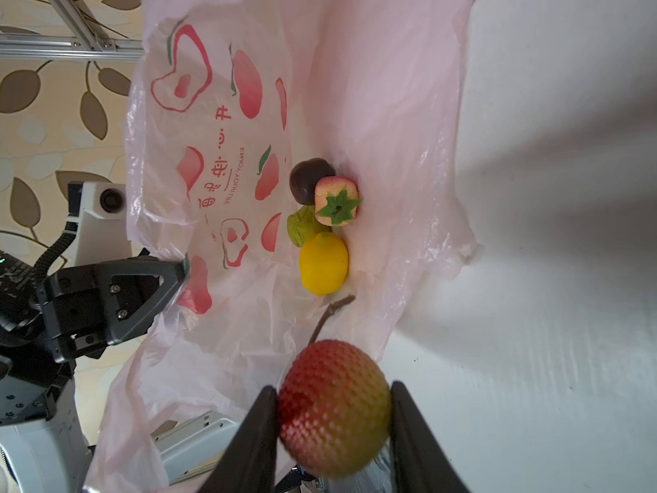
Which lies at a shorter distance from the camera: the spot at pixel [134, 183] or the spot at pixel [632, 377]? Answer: The spot at pixel [632, 377] is nearer.
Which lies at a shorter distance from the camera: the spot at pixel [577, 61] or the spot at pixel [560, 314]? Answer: The spot at pixel [577, 61] is nearer.
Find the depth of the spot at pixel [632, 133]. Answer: Somewhere near 0.082 meters.
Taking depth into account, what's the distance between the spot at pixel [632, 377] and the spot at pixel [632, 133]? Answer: Around 0.077 meters.
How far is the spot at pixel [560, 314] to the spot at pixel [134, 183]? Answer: approx 0.247 meters
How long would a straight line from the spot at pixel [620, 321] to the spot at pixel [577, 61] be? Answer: roughly 0.086 meters
